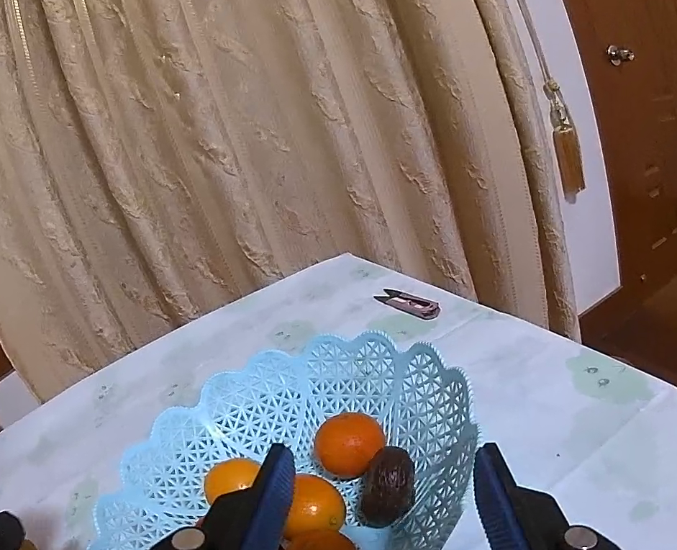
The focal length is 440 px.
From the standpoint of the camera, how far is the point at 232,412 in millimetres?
289

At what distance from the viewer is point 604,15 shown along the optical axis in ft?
3.82

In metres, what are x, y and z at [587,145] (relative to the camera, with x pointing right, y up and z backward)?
(0.773, 0.444, -1.215)

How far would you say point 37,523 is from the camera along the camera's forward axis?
0.27 meters

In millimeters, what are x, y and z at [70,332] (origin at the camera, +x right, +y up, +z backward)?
(-512, -90, -730)

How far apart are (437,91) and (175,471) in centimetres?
86.4

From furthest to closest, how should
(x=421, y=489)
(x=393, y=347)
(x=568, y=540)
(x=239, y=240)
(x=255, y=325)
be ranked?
1. (x=239, y=240)
2. (x=255, y=325)
3. (x=393, y=347)
4. (x=421, y=489)
5. (x=568, y=540)

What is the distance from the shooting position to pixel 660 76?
1327 mm

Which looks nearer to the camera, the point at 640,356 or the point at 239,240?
the point at 239,240

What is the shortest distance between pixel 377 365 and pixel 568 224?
1210 millimetres

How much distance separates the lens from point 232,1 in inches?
29.35

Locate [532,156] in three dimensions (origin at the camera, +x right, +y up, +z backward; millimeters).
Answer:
(427, 281, -912)

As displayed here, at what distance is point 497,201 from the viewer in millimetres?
911

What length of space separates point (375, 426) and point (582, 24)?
150.4 centimetres

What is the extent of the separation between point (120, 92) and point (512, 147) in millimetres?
807

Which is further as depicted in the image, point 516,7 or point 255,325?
point 516,7

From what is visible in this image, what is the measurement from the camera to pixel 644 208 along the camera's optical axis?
4.597 ft

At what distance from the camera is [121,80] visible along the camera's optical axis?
0.71 meters

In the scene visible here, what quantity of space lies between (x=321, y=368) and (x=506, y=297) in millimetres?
796

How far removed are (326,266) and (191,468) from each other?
412mm

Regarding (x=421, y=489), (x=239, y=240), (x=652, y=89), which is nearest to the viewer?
(x=421, y=489)

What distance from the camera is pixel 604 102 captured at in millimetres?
1222
